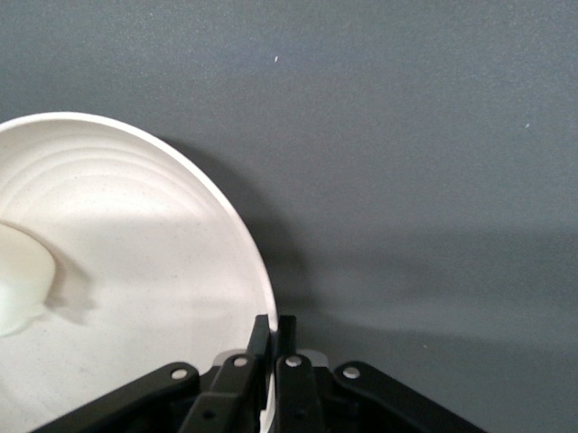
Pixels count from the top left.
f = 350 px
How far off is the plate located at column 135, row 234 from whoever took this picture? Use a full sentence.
The distance from the camera to the plate located at column 135, row 234 is 6.7 in.

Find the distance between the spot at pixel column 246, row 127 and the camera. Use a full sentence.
The range from the camera to the spot at pixel column 246, row 127 is 6.5 in.

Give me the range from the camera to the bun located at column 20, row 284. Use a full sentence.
The camera sees the bun located at column 20, row 284 at a depth of 6.7 in.

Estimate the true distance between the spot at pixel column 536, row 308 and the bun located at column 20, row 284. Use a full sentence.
The vector from the spot at pixel column 536, row 308 to the bun located at column 20, row 284 has a length of 9.7 in.

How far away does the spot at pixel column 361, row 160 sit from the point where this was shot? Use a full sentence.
The photo places the spot at pixel column 361, row 160 at a depth of 6.3 in.

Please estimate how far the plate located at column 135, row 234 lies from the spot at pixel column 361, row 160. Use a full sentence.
The plate located at column 135, row 234 and the spot at pixel column 361, row 160 sit about 4.5 in from each other.

